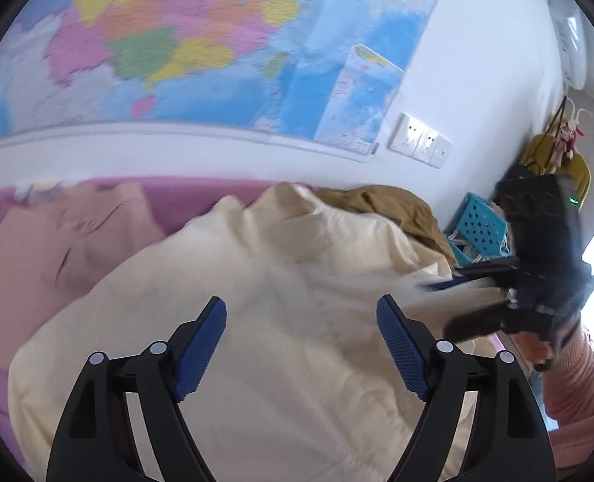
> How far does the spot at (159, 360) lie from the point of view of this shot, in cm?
Around 6 centimeters.
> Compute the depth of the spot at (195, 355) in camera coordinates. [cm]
Somewhere near 8 centimeters.
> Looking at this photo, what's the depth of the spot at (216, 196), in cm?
35 centimeters from the camera.
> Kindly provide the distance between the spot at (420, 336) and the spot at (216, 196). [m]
The distance is about 0.34 meters.
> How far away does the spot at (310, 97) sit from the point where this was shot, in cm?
Close to 32 centimeters.
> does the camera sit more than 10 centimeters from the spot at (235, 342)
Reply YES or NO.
YES
